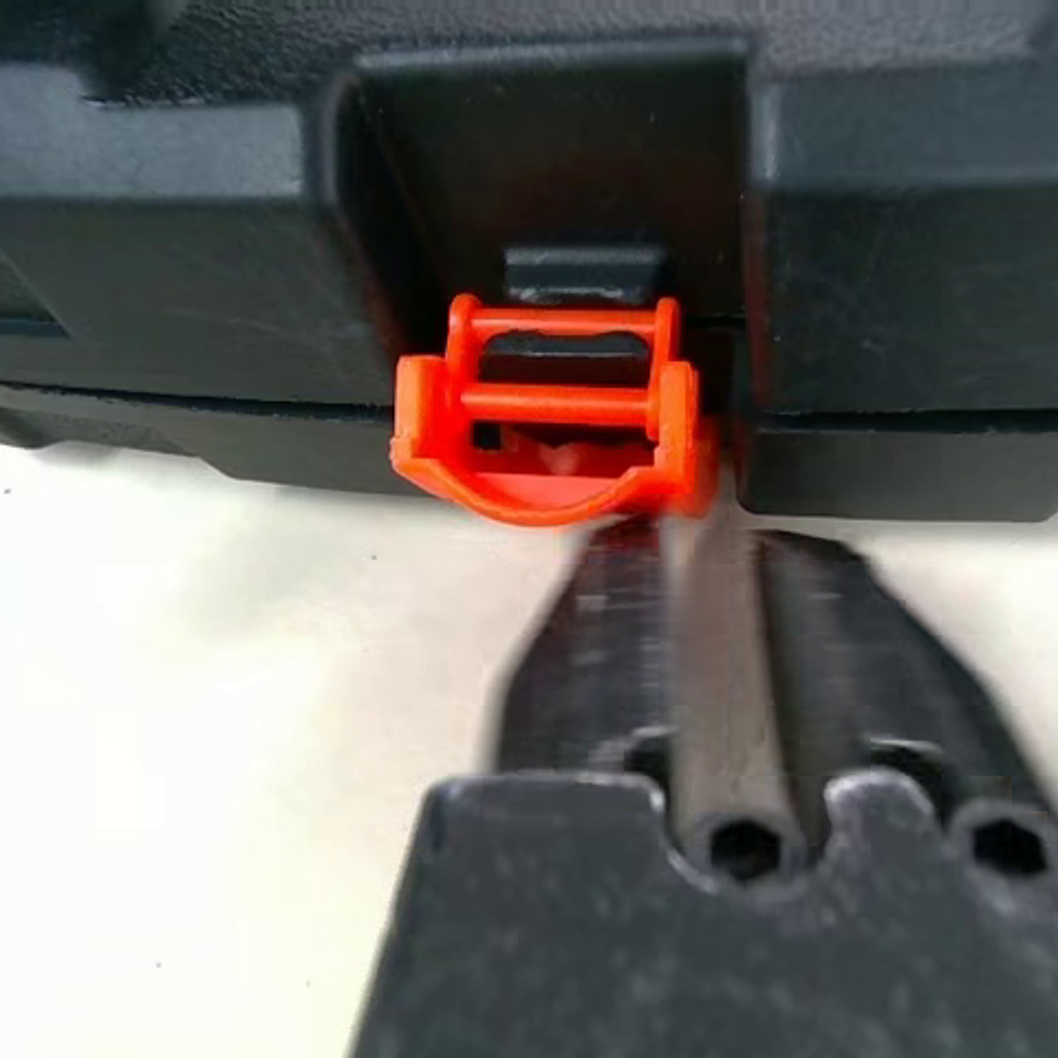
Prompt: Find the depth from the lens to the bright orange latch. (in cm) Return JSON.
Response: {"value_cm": 8}

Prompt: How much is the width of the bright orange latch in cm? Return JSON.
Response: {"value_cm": 3}

